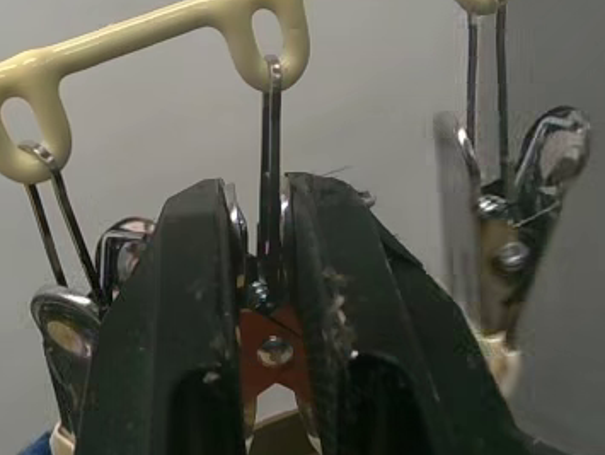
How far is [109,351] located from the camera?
6.8cm

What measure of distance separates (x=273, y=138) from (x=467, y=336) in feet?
0.188

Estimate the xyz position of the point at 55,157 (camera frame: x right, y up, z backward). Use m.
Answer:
(-0.044, 0.012, -0.114)

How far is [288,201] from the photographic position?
3.86 inches

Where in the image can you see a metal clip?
(270, 123)

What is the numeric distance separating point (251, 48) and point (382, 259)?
0.050m

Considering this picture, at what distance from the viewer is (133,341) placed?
6.8cm

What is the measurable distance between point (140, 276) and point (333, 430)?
0.027 metres

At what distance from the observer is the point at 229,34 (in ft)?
0.354

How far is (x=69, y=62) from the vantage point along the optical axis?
0.326ft

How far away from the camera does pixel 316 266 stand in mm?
78

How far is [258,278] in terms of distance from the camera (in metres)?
0.103

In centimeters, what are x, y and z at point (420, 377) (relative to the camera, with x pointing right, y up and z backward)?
(1.1, -1.4, -6.6)

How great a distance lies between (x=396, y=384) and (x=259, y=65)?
64 millimetres

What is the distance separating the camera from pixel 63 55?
0.099m
